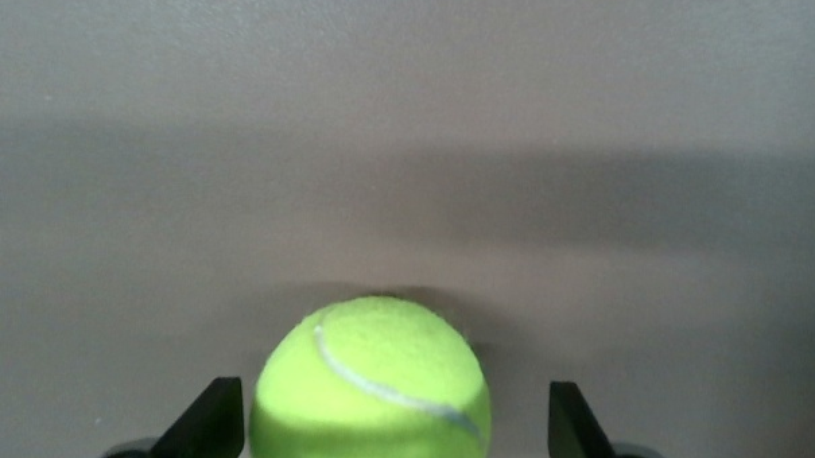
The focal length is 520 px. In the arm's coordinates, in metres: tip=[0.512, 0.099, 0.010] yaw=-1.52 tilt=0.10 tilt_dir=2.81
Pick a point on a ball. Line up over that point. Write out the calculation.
Ball: at (369, 423)
Where the gripper would land: (400, 392)
Offset right in the image ~ -0.004 m
Offset up in the image ~ 0.013 m, after correcting for the viewing angle (in raw pixels, the point is below the landing spot)
Image right, in the arm's axes = (cos(yaw), sin(yaw)) = (cos(-1.52), sin(-1.52)) = (0.051, -0.999)
Image up, in the arm's axes = (-sin(yaw), cos(yaw)) = (0.999, 0.051)
Move = offset right * image right + offset up * image up = -0.004 * (0.051, -0.999) + 0.013 * (0.999, 0.051) = (0.013, 0.005) m
New position = tip + move = (0.512, 0.099) + (0.013, 0.005) = (0.525, 0.104) m
Length of the move = sqrt(0.013**2 + 0.005**2) = 0.014 m
Lined up before the move (within 0.02 m)? 0.014 < 0.02, so yes
